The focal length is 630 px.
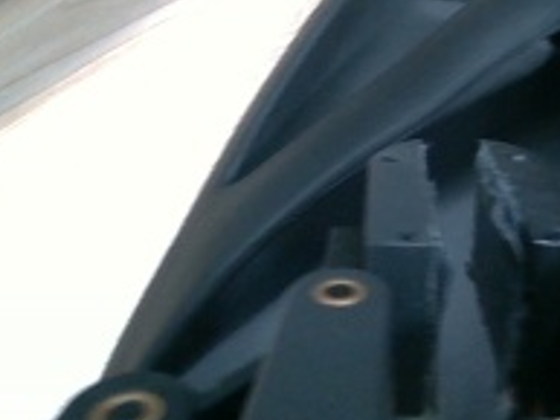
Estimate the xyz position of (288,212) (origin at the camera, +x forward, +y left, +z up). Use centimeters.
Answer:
(13.5, -0.2, -0.1)

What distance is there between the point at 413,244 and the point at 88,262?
12.6 cm

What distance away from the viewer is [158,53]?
8.15 inches

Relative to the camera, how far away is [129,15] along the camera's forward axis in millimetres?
211

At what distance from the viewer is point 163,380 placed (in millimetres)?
68

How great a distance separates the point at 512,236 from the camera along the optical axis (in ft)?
0.270

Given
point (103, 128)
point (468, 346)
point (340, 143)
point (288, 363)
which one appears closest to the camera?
point (288, 363)

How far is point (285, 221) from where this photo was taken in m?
0.136

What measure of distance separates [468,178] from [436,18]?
53 millimetres

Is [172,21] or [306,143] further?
[172,21]

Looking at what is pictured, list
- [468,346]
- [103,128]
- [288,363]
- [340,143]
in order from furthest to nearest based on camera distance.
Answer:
[103,128]
[468,346]
[340,143]
[288,363]

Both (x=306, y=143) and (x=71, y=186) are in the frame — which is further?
(x=71, y=186)

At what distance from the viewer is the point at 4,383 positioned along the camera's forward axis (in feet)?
0.567

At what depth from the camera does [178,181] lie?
19.2 cm

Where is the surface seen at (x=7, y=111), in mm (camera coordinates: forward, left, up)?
(198, 78, 29)

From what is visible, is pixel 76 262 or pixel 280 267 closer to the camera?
pixel 280 267

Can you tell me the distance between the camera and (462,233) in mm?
181

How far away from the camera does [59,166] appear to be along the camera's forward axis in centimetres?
19.3

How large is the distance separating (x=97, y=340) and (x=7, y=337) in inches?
0.86

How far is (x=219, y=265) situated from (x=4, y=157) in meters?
0.092

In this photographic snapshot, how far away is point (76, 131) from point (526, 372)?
155 millimetres

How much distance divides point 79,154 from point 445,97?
0.110 metres

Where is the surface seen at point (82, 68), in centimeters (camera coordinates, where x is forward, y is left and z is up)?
(20.4, 5.9, 4.4)
